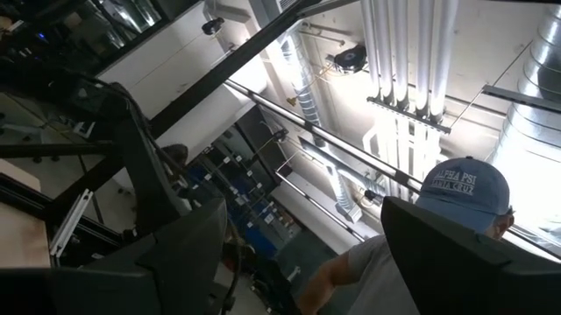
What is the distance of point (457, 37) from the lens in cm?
225.4

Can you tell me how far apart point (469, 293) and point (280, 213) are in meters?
5.799

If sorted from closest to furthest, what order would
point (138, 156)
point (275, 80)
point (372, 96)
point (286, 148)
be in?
point (138, 156) < point (372, 96) < point (275, 80) < point (286, 148)

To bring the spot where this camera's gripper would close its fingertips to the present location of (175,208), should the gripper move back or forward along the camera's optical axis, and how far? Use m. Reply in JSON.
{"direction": "forward", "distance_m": 0.244}

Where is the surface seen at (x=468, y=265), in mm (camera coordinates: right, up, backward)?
(43, -24, -64)

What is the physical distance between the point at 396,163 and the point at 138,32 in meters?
4.434

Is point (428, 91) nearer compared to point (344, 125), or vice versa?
point (428, 91)

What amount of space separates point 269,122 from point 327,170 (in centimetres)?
150.8

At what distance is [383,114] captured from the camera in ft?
10.299

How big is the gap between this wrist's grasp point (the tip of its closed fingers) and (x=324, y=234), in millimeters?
5905

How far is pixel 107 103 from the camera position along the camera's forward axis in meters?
0.384

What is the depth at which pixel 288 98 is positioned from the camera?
4.976 meters

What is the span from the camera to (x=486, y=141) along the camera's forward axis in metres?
2.834

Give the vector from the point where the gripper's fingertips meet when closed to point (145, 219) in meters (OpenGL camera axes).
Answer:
(-0.178, -0.053, -0.237)

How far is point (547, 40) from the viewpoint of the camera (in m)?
1.560

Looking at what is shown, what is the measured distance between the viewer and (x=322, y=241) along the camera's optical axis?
5.650m

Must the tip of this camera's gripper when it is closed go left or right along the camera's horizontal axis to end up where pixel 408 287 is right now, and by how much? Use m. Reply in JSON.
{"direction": "right", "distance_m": 0.030}

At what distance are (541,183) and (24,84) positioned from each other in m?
3.036

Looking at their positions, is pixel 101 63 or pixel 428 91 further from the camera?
pixel 101 63

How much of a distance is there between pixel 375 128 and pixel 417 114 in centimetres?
85.3

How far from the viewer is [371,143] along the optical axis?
12.910 ft

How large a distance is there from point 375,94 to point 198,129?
322.8cm

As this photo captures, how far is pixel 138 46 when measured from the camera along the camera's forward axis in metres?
4.590

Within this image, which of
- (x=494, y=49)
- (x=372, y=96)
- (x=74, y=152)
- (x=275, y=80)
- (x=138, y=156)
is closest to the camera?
(x=138, y=156)

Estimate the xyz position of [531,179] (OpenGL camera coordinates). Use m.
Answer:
(2.014, -0.154, -2.270)

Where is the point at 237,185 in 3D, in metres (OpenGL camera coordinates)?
(-0.869, -0.485, -5.467)

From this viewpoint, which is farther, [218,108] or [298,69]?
[218,108]
